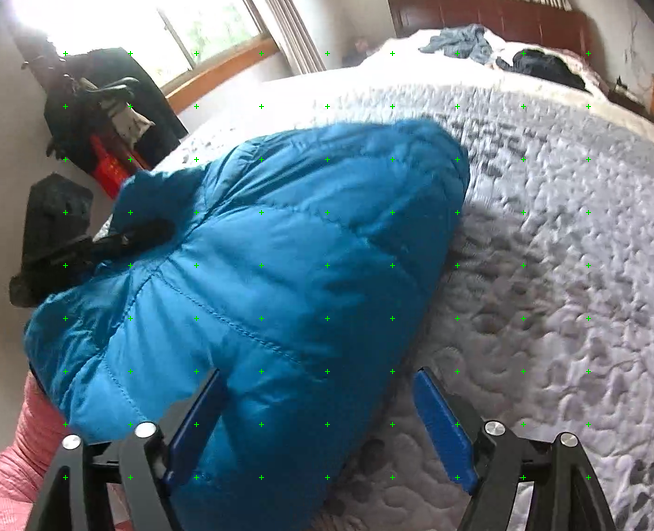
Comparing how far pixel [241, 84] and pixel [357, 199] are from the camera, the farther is pixel [241, 84].
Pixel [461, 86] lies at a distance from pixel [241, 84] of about 176 cm.
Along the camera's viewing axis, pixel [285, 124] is 52 cm out.
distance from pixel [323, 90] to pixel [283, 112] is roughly 12 cm
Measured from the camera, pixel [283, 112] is 58 cm away.
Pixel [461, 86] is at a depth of 43 cm.
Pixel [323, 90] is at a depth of 60 cm.
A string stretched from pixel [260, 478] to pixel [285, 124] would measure 57 cm.
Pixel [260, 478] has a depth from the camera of 9 cm.
